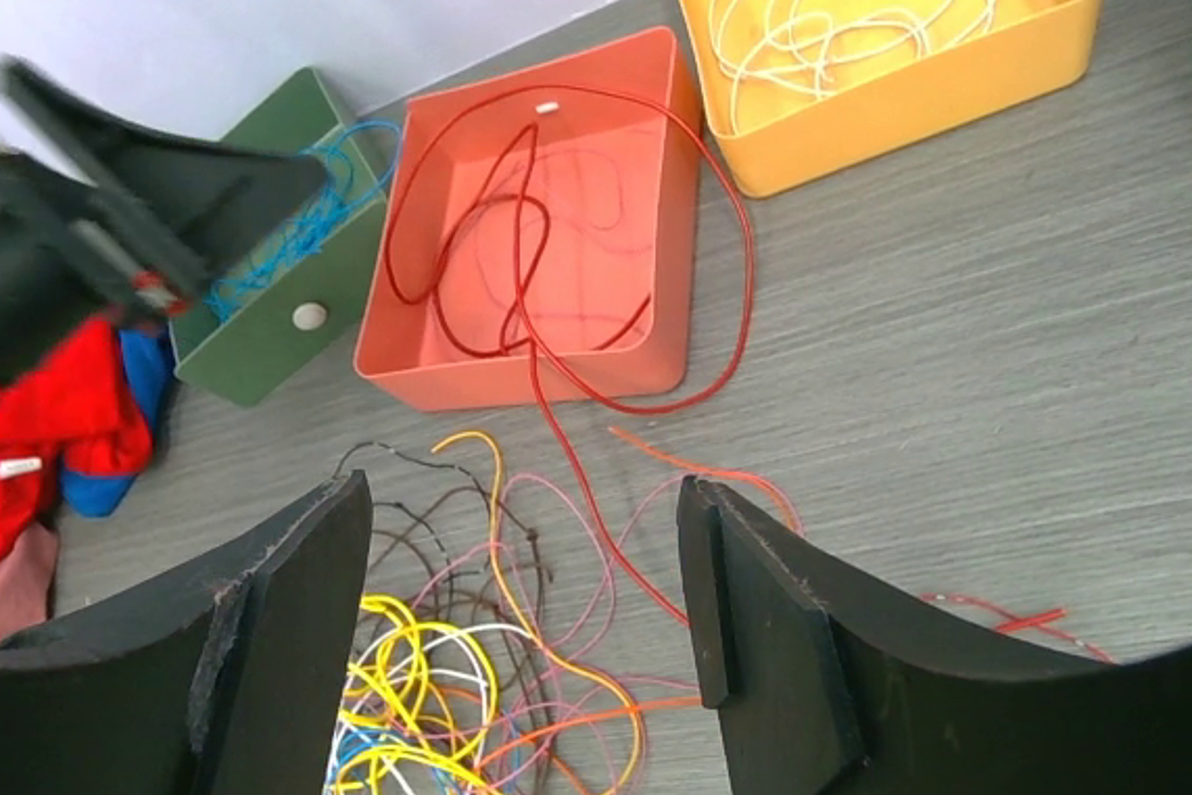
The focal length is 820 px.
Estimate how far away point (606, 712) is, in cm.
38.8
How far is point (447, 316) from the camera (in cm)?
53.4
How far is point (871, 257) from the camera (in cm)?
41.7
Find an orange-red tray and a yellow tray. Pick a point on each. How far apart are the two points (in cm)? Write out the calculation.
Orange-red tray: pixel (518, 387), depth: about 46.1 cm
Yellow tray: pixel (913, 113), depth: about 40.9 cm
Difference across the image: about 24.2 cm
Depth difference = 46.1 - 40.9 = 5.2 cm
Straight-line distance = sqrt(difference across the image^2 + depth difference^2) = sqrt(24.2^2 + 5.2^2) = 24.8 cm
